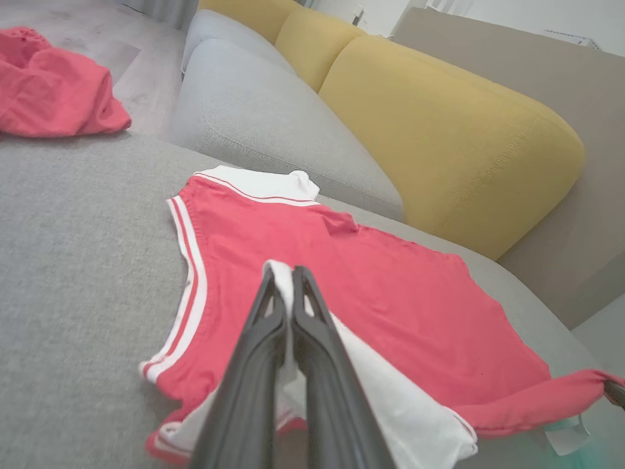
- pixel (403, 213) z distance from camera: 85.0 cm
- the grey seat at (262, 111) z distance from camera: 73.0 cm
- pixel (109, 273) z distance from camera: 19.1 cm
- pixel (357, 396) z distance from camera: 6.3 cm
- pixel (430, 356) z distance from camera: 28.3 cm
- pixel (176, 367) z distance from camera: 16.0 cm
